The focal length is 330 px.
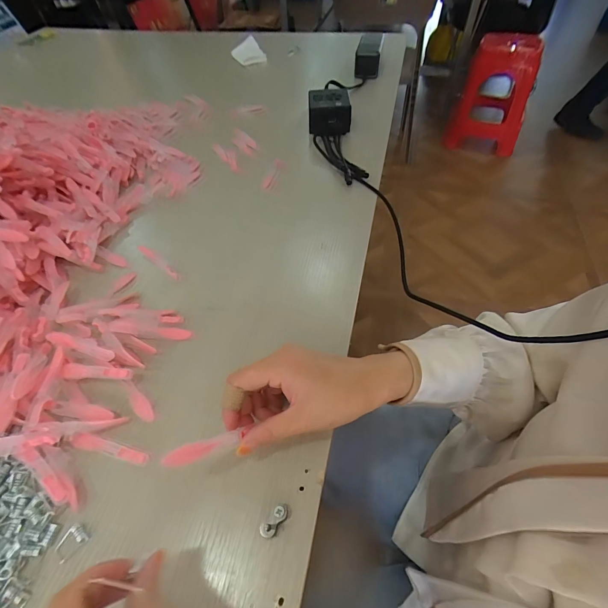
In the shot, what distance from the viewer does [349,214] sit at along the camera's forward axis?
56.0 cm

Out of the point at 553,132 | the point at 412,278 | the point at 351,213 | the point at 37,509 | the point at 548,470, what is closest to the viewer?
the point at 548,470

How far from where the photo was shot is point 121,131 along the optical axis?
60.6cm

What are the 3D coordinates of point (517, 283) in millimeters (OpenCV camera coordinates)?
(822, -80, 1283)

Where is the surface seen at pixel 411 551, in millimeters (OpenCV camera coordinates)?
(125, 286, 385)

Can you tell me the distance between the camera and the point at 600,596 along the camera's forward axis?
156 millimetres

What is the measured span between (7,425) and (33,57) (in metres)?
1.314

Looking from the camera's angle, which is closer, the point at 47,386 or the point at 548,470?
the point at 548,470

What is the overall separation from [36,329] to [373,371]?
0.351 meters

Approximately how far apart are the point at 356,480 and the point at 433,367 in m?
0.233

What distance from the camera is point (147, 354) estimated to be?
0.346m

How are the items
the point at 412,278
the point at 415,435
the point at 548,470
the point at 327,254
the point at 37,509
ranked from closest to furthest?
the point at 548,470 → the point at 37,509 → the point at 415,435 → the point at 327,254 → the point at 412,278

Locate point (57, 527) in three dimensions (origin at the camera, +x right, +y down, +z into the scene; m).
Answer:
(-0.188, 0.171, 0.254)

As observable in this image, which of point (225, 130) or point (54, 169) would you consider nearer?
point (54, 169)

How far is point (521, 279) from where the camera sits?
1.297 m

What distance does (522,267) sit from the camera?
4.413ft

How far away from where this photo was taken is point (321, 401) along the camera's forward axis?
0.254 metres

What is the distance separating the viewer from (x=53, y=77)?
3.705 feet

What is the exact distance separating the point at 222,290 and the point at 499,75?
2.291m

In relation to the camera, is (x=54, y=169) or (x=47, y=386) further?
(x=54, y=169)

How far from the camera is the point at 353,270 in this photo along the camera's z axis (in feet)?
2.124

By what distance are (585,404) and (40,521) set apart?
40.4cm

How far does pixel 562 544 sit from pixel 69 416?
37.3 cm
